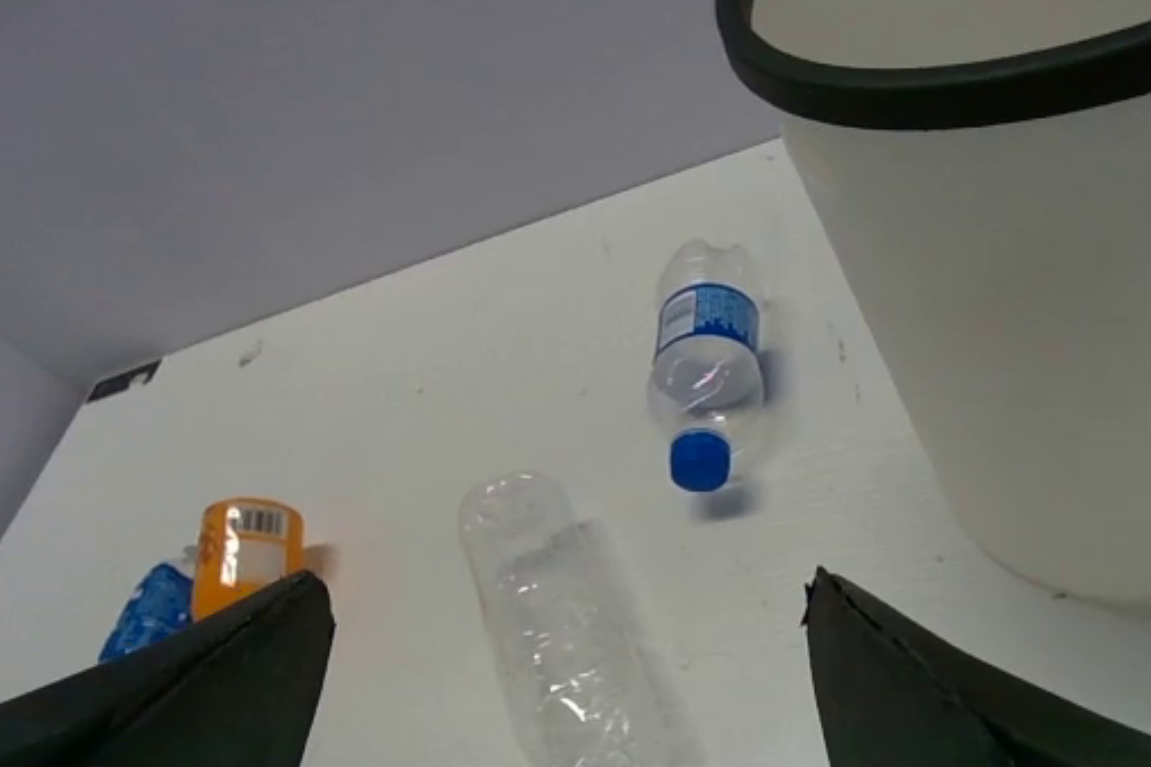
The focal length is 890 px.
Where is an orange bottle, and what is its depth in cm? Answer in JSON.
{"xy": [249, 549], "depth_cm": 54.5}
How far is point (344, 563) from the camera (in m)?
0.59
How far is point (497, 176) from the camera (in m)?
0.71
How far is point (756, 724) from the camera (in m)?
0.39
